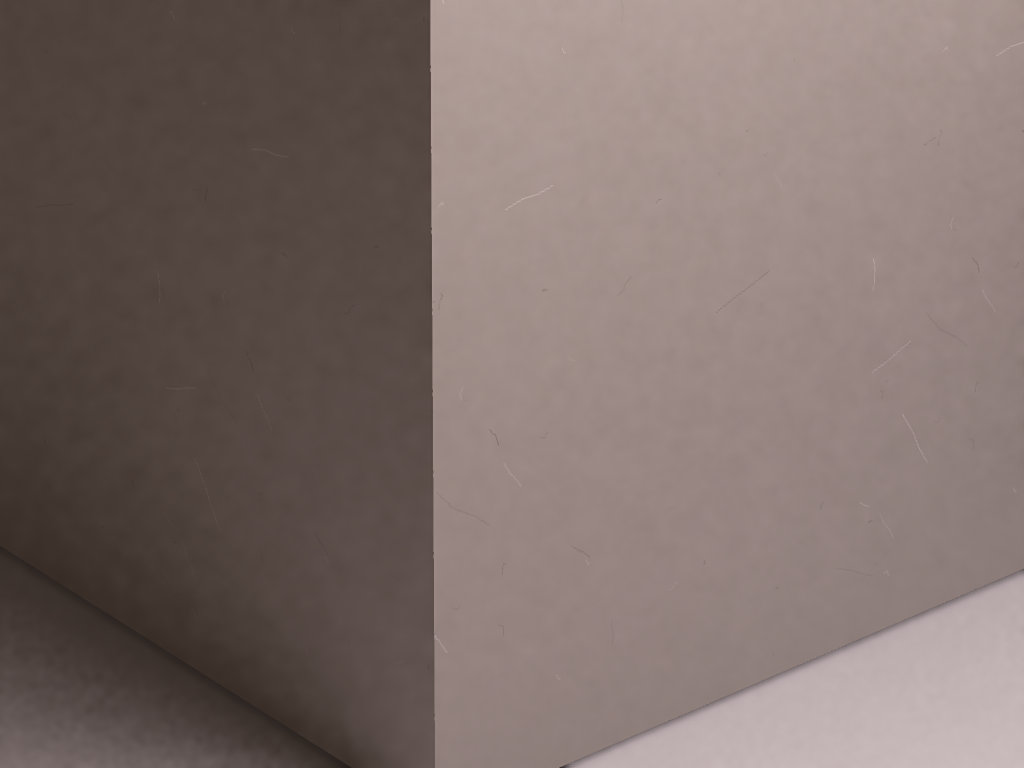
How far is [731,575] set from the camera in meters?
0.83

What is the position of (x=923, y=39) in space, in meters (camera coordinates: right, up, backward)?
(0.086, 0.072, -0.815)

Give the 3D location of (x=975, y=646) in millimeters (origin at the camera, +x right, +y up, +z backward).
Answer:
(103, -58, -865)

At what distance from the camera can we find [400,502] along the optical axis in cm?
77.3

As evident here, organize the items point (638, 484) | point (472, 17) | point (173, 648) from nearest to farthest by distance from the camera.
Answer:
1. point (472, 17)
2. point (638, 484)
3. point (173, 648)

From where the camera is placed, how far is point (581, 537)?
2.611ft

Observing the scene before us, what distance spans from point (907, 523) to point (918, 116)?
0.10 metres

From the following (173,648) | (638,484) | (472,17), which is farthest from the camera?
(173,648)

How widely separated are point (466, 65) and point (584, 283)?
6.1cm

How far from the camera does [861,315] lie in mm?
831

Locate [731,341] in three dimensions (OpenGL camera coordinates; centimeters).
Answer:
(4.5, 0.9, -80.6)

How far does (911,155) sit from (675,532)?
0.10 meters

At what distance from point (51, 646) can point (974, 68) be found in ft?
0.79

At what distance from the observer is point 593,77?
75.5 centimetres

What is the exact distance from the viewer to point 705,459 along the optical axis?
81.3 cm

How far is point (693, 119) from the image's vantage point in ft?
2.55

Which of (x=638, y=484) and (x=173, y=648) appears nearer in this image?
(x=638, y=484)

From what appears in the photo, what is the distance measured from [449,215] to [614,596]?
106 millimetres

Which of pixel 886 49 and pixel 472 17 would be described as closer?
pixel 472 17

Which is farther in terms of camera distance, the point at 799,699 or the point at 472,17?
the point at 799,699

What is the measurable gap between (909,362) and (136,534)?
0.17m

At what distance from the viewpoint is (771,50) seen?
78.6 centimetres

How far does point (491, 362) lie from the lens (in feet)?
2.50
